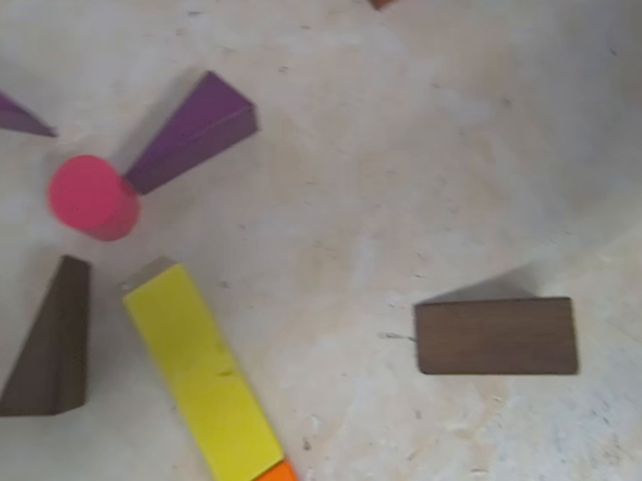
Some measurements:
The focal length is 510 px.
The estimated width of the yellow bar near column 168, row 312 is 1.1 in.
